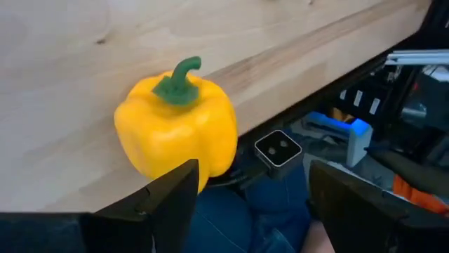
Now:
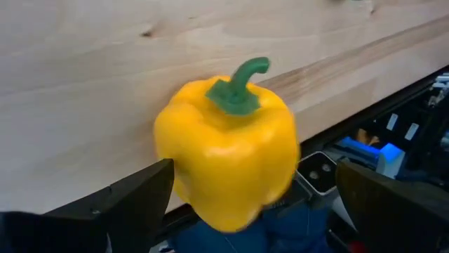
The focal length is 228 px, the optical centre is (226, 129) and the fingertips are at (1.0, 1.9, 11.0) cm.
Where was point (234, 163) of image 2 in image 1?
[177, 143]
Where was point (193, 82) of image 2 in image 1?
[146, 79]
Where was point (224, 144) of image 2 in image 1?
[167, 129]
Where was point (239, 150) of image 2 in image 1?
[181, 133]
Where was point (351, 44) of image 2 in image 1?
[295, 33]
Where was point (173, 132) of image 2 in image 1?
[129, 123]
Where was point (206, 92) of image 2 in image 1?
[153, 88]
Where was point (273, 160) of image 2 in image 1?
[213, 138]
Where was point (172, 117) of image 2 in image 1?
[127, 111]
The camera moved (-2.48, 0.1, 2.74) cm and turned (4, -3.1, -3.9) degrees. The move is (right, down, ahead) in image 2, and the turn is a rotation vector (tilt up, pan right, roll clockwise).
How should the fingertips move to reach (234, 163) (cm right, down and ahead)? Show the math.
Same point in image 1: (177, 143)
Lens distortion: small
With the camera's turn undone = (177, 143) rotated by (-4, 3.1, 3.9) degrees = (188, 156)
Disparity in x = 188 - 234 = -46 px
Pixels from centre = 188 - 226 = -38 px
Depth = (focal length * move right - pixels from centre * move ahead) / disparity = (228 * (-2.48) - (-38) * 2.74) / (-46) = (-565.44 - (-104.12)) / (-46) = -461.32 / (-46) = 10.0 cm
Right of the camera = (x - centre x) * depth / focal length = (234 - 226) * 10.0 / 228 = 0.4 cm
Down from the camera = (y - centre y) * depth / focal length = (163 - 129) * 10.0 / 228 = 1.5 cm
From the fingertips = (right, down, depth) - fingertips = (0.4, 1.5, 10.0) - (1.0, 1.9, 11.0) = (-0.6, -0.4, -1.0) cm
If I closed now, would that point be between the fingertips? yes
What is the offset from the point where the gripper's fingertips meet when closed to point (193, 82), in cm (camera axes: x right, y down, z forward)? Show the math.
Same point in image 1: (146, 79)
Lens distortion: small
With the camera's turn undone = (146, 79) rotated by (-4, 3.1, 3.9) degrees = (163, 91)
Disparity in x = 163 - 193 = -30 px
Pixels from centre = 163 - 226 = -63 px
Depth = (focal length * move right - pixels from centre * move ahead) / disparity = (228 * (-2.48) - (-63) * 2.74) / (-30) = (-565.44 - (-172.62)) / (-30) = -392.82 / (-30) = 13.1 cm
Right of the camera = (x - centre x) * depth / focal length = (193 - 226) * 13.1 / 228 = -1.9 cm
Down from the camera = (y - centre y) * depth / focal length = (82 - 129) * 13.1 / 228 = -2.7 cm
From the fingertips = (right, down, depth) - fingertips = (-1.9, -2.7, 13.1) - (1.0, 1.9, 11.0) = (-2.9, -4.6, 2.1) cm
If I closed now, would that point be between the fingertips? no
